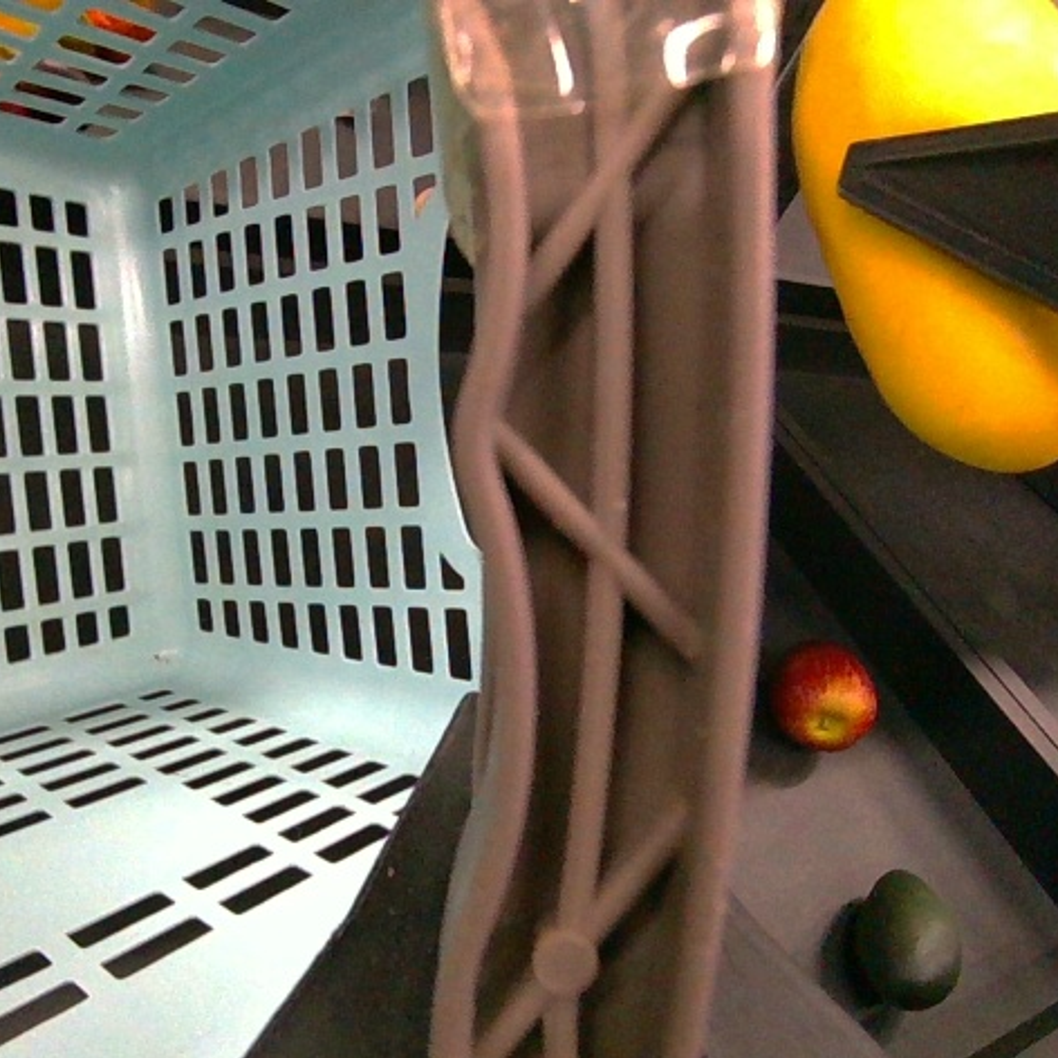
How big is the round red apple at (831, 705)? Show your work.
Physical size ≈ 8.1 cm
Edges: (784, 659), (862, 736)
Size in the image = √((862 - 784)² + (736 - 659)²) = 110 px
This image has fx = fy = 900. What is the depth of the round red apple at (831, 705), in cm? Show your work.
Depth = focal length × physical size / size in the image = 900 × 8.1 / 110 = 66.3 cm
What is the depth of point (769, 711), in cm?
70.7
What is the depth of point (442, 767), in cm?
8.4
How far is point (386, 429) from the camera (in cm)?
28.8
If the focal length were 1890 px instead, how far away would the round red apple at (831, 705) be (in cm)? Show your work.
Depth = focal length × physical size / size in the image = 1890 × 8.1 / 110 = 139.2 cm
